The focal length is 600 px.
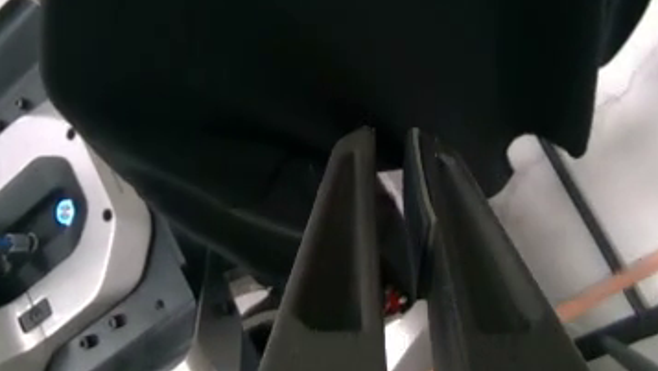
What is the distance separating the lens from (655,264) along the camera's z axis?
3.219 feet

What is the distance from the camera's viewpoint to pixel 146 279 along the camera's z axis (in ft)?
1.281

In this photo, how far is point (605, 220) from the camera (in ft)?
3.297

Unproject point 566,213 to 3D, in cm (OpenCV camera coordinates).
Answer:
(41.7, 4.8, 103.7)

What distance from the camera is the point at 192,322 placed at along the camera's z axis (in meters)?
0.365

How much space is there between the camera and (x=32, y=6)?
0.433 metres

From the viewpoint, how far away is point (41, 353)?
1.333 ft

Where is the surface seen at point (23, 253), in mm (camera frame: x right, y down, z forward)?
(-213, 47, 420)

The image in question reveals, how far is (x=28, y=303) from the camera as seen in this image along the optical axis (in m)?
0.404

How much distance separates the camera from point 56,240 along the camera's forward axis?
418mm

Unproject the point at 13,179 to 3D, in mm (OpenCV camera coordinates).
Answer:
(-221, -4, 422)

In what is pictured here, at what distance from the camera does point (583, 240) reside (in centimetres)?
102.0
